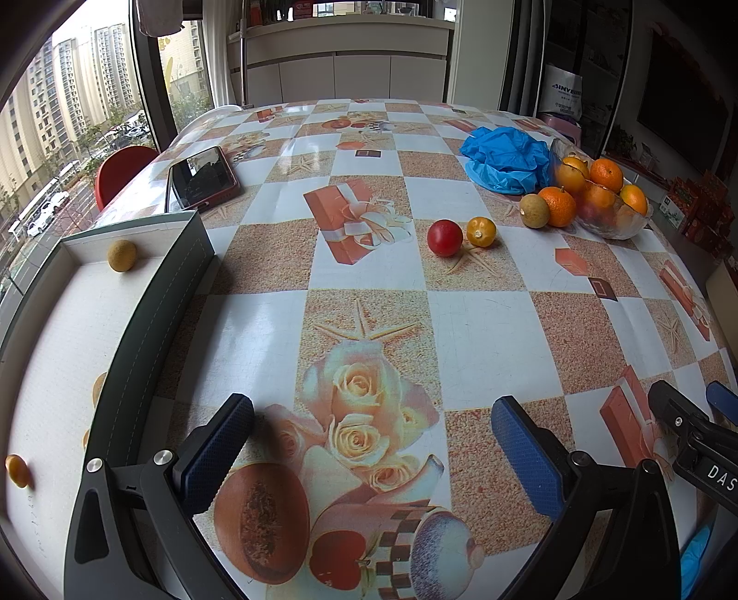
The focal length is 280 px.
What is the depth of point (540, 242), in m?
0.182
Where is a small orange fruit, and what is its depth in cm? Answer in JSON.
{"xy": [562, 207], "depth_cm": 17.6}
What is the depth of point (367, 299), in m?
0.146
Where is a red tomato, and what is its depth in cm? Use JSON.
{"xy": [444, 234], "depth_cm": 15.5}
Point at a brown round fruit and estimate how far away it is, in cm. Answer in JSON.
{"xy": [534, 209], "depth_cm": 17.4}
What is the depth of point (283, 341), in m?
0.131
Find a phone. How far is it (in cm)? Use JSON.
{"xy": [201, 182], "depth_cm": 22.2}
